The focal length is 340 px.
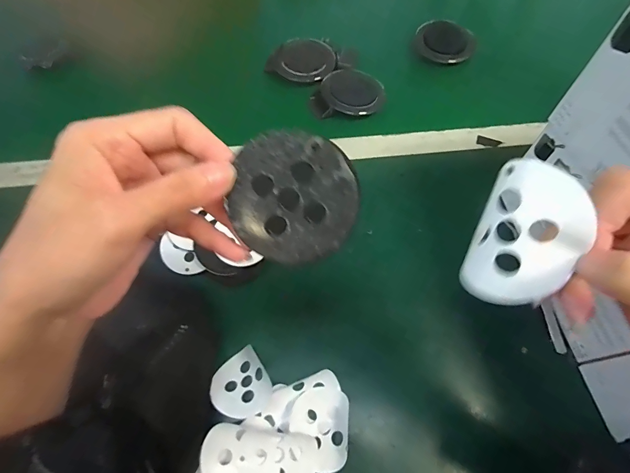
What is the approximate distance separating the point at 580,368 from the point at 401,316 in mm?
160

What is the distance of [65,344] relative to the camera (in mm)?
164

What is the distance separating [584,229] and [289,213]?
12.3 cm

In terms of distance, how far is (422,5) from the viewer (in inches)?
28.02

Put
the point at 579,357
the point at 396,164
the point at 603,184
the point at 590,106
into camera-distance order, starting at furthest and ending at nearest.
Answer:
the point at 396,164, the point at 579,357, the point at 590,106, the point at 603,184

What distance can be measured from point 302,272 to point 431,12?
685mm

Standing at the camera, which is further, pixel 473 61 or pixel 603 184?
pixel 473 61

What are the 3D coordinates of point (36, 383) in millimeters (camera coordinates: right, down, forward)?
(-135, 71, 166)

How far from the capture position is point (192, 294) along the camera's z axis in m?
0.31

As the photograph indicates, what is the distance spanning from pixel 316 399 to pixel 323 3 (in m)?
0.71

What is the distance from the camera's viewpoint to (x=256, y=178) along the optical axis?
15.7cm

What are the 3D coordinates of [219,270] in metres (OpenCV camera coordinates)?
(-0.095, 0.034, 0.340)

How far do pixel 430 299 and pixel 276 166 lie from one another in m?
0.23

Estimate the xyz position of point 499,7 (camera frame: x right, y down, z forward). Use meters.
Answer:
(0.384, -0.478, 0.714)

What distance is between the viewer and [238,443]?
26.5cm

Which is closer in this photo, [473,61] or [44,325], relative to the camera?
[44,325]

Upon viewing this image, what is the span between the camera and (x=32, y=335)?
142 millimetres

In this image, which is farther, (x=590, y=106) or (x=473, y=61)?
(x=473, y=61)

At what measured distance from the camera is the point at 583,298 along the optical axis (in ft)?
0.48

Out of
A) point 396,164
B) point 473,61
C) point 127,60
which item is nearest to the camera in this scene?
point 396,164

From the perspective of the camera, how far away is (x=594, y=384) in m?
0.29

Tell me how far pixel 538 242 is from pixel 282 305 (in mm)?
246

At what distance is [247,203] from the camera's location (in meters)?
0.16
